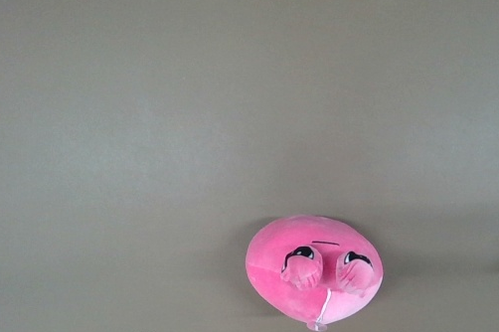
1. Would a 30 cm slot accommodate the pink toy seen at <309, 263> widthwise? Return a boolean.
True
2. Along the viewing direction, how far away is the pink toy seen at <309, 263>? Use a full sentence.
From where the picture was taken, the pink toy seen at <309, 263> is about 428 mm away.
